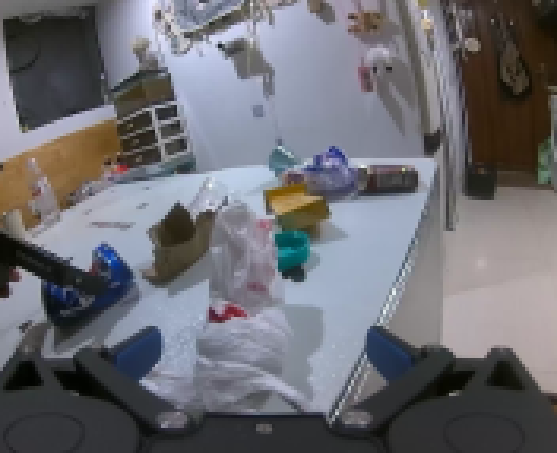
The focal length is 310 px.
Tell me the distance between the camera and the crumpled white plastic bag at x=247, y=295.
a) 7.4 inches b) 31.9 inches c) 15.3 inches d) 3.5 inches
a
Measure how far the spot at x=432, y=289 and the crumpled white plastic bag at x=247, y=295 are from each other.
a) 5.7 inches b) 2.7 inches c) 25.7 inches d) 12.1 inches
d
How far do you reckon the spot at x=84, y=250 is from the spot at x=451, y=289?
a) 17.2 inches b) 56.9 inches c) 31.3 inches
b
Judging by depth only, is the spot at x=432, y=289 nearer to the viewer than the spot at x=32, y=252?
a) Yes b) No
b
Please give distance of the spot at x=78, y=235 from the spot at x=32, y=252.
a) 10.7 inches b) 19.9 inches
b
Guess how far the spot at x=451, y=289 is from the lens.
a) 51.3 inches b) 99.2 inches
a
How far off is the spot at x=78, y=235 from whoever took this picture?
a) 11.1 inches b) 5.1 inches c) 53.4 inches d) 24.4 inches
d
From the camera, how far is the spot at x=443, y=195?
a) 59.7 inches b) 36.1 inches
a
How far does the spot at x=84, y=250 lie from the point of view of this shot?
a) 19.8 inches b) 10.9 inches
a
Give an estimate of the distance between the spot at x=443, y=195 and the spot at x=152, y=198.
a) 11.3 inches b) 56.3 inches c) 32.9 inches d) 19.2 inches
b
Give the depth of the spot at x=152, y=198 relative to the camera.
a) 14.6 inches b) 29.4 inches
b
